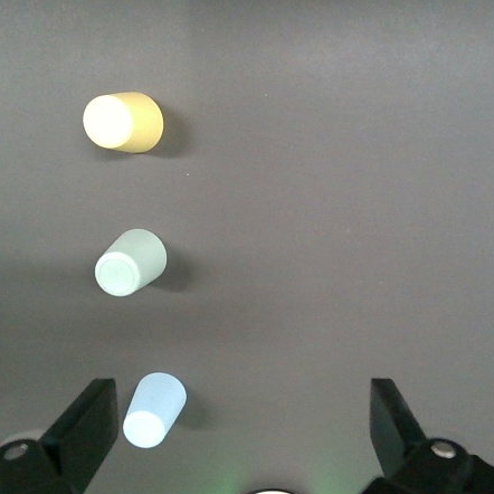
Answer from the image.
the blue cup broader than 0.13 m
nope
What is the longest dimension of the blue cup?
roughly 0.10 m
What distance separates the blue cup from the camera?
roughly 0.57 m
